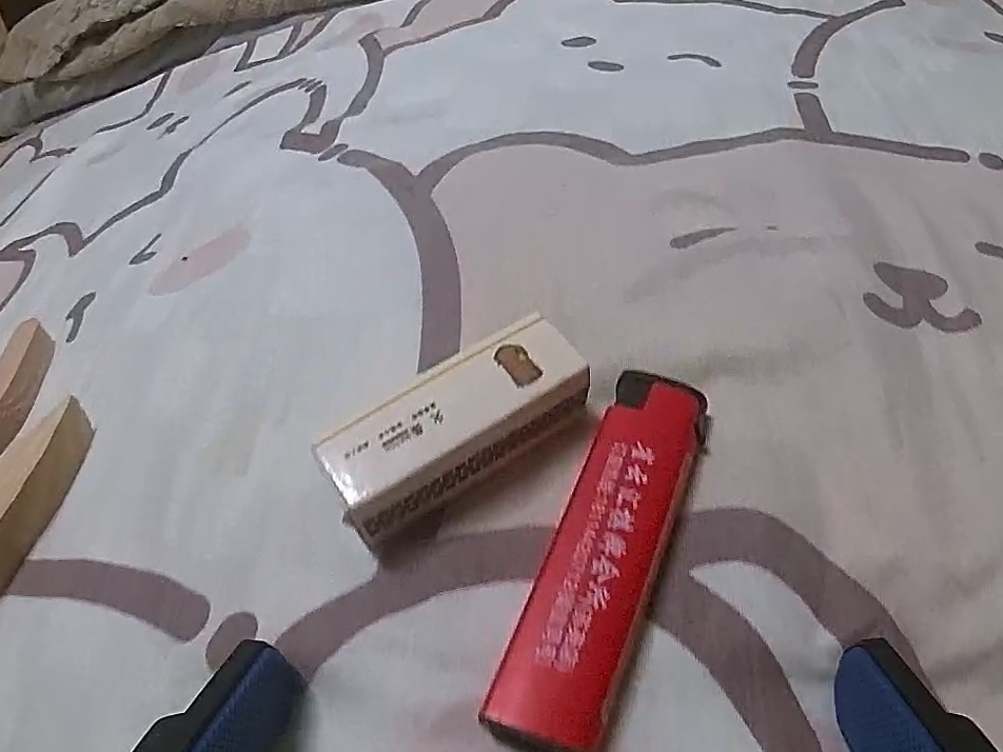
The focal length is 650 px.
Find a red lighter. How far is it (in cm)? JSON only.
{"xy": [559, 669], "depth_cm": 9.7}
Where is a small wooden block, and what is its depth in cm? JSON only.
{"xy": [57, 441], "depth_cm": 14.9}
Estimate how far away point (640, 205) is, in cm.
18.9
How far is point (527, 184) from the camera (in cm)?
20.6
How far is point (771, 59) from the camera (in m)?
0.259
